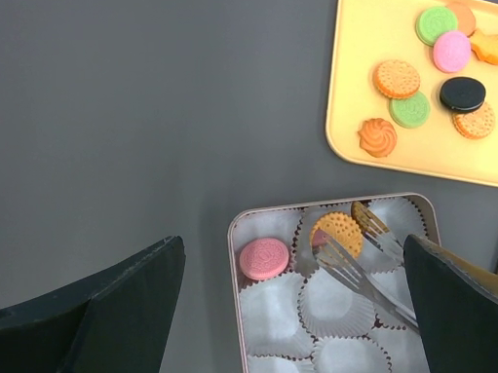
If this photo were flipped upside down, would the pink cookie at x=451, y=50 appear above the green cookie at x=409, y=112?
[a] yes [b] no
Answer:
b
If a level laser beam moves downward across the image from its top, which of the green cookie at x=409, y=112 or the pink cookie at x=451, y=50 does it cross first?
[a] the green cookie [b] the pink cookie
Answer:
b
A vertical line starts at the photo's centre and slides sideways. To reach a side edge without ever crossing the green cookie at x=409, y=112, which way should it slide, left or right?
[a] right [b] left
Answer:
b
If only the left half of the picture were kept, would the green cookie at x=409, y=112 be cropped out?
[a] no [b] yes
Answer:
b
